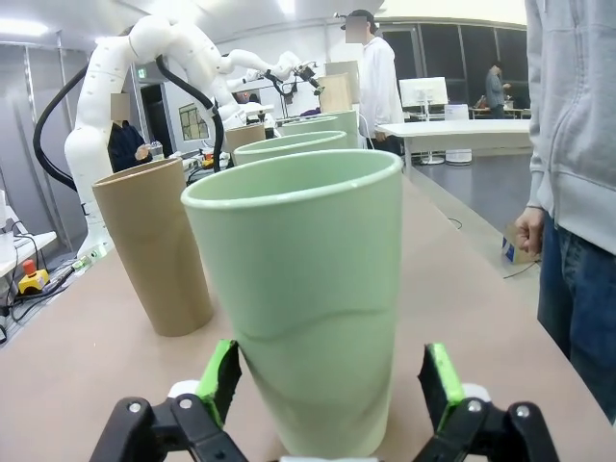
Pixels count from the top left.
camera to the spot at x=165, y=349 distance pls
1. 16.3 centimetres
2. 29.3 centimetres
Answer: 2. 29.3 centimetres
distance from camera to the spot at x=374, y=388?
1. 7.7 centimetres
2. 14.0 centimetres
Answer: 2. 14.0 centimetres
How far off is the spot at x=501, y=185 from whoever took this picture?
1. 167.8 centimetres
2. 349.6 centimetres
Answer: 2. 349.6 centimetres
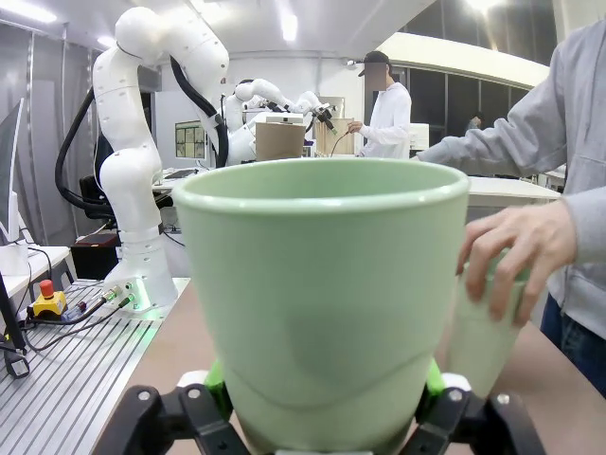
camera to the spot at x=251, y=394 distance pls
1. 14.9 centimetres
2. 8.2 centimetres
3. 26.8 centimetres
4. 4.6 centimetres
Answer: 2. 8.2 centimetres
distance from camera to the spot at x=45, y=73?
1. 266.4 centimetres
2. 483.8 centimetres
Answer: 1. 266.4 centimetres
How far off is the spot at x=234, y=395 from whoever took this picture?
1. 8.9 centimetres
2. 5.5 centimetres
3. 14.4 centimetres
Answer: 1. 8.9 centimetres
